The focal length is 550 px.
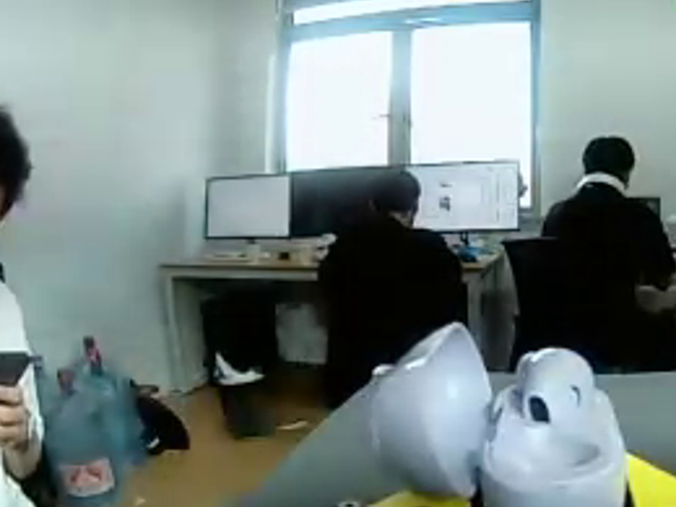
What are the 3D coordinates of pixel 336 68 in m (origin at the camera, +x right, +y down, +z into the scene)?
(-0.060, -1.106, 3.237)

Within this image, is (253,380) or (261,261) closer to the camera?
(253,380)

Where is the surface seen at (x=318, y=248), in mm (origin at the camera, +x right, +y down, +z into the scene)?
(-97, -25, 2685)

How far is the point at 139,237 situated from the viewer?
2699 millimetres

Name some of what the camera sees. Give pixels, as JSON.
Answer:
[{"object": "open earbud case", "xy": [549, 477]}]

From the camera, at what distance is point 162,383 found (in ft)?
9.164

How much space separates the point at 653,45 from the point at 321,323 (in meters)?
2.392

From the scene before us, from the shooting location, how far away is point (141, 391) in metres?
2.199

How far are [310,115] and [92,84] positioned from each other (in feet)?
4.662

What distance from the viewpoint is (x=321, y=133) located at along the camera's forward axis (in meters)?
3.296

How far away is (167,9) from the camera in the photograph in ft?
8.999

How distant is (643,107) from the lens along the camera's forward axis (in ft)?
7.947

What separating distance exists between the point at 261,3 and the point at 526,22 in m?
1.694

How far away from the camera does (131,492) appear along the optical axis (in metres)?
1.841

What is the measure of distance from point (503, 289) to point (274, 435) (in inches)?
49.22

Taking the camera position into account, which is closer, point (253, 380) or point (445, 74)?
point (253, 380)

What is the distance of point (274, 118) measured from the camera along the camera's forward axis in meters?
3.354

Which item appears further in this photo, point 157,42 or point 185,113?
point 185,113
